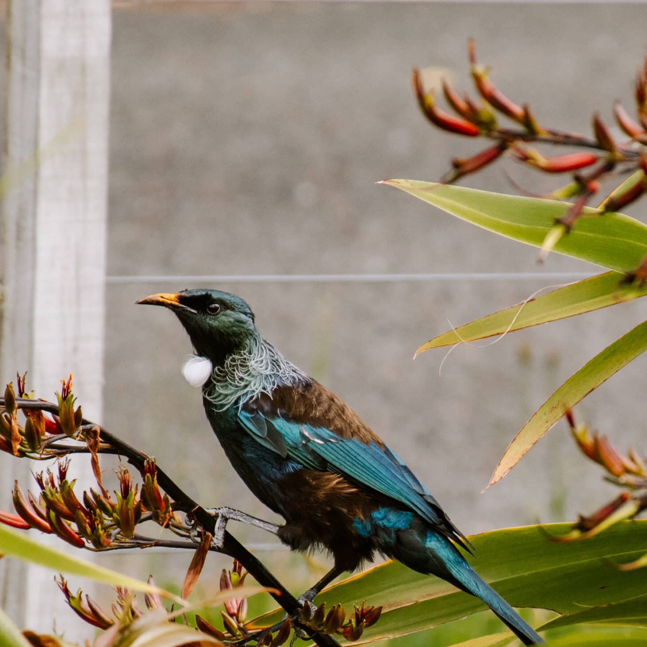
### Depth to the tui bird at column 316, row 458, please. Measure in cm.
About 97.7 cm

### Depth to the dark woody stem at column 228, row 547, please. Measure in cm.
About 92.3 cm

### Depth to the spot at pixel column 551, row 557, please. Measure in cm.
About 103.2 cm

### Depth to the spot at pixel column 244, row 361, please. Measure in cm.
About 98.9 cm

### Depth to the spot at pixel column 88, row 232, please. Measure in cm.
About 130.0 cm

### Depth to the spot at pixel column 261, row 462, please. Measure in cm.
About 98.1 cm

